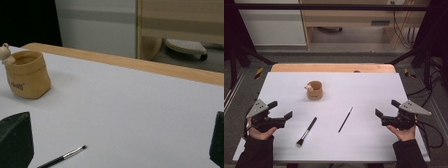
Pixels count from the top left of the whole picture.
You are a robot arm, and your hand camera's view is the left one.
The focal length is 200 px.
Measured across, the pot at x=27, y=73 comes to 3.1 inches.
Looking at the thin brush at x=54, y=162 and the pot at x=27, y=73, the one further back is the pot.
